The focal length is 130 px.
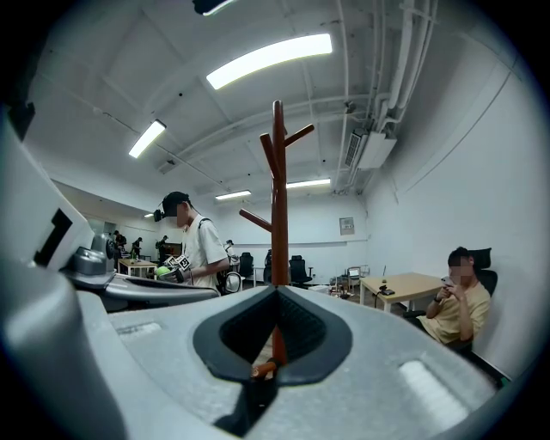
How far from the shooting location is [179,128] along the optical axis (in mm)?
1908

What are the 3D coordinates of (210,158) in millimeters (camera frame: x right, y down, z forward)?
(-1675, -1576, 2871)

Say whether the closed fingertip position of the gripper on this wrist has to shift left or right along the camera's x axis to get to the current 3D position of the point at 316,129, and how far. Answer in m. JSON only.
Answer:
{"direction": "right", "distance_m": 0.776}

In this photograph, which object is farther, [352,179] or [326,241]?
[326,241]

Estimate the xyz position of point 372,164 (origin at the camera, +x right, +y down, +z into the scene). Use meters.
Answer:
(1.948, -1.156, 2.174)

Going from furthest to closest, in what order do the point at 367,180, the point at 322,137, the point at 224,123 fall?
the point at 367,180
the point at 322,137
the point at 224,123

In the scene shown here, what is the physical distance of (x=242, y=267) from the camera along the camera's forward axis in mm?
4593

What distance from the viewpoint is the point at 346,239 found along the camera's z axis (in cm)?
383.2

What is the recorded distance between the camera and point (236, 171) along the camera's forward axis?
346.1cm

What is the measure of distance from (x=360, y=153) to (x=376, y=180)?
1.263 metres

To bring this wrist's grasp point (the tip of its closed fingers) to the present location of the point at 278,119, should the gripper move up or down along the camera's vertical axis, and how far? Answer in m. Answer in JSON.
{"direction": "up", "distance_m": 0.323}

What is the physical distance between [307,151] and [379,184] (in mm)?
1980

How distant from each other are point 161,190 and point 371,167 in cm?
541.0

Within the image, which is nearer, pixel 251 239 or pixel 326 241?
pixel 326 241

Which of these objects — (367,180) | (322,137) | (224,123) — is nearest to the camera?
(224,123)

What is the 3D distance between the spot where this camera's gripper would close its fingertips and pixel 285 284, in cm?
12.2

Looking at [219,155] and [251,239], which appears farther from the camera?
[251,239]

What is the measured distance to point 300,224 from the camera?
435.2cm

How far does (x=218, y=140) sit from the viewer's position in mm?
2338

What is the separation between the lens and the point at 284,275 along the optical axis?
0.215 metres

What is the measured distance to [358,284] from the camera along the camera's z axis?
3270 millimetres

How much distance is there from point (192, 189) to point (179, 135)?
226.9 cm

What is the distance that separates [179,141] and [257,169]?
205.7 centimetres

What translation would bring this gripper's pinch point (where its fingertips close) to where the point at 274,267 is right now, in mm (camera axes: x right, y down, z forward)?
(3, 29, 114)

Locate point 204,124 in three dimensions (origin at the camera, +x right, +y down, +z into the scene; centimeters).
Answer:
(-139.2, -186.1, 195.4)

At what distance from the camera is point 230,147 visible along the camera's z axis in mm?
2586

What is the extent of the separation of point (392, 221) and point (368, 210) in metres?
1.360
